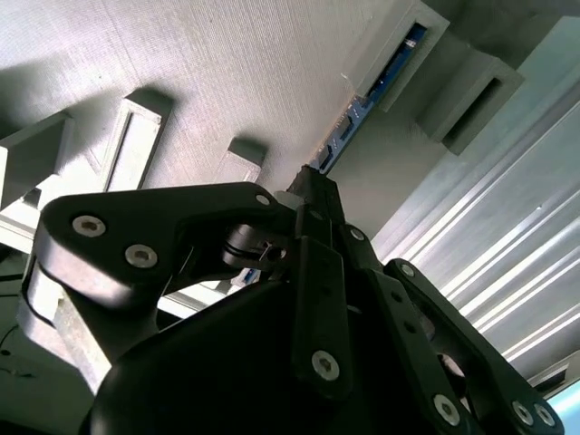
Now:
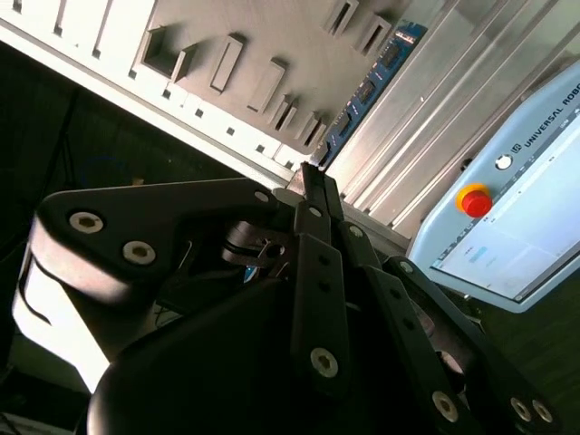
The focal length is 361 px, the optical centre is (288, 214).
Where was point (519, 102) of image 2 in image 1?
out of view
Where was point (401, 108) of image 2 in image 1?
[501, 224]
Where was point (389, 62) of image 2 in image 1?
moved
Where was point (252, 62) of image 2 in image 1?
[190, 145]
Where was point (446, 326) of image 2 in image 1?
on the gripper
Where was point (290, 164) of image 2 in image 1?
hidden
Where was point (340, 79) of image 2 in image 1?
[381, 178]
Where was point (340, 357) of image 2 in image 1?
on the gripper
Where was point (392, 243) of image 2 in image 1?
hidden
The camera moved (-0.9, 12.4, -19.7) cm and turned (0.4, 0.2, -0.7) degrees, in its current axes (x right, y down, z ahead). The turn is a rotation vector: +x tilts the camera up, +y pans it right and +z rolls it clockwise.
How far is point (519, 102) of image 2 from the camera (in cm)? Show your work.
Match in image 1: out of view, so can't triangulate
Depth ≈ 38.3 cm
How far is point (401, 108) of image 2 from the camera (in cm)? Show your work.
Match in image 1: (501, 224)
Lens distortion: small
Corrected for the turn = (501, 224) rotated by (-0.4, -0.2, 0.7) degrees = (499, 229)
Disparity in y = 229 − 108 = 121 px
Pixels from centre = 229 − 214 = 15 px
Depth = (focal length × move down − pixels from centre × move ahead) / disparity = (361 × 12.4 − 15 × (-19.7)) / 121 = (4476.4 − (-295.5)) / 121 = 4771.9 / 121 = 39.4 cm
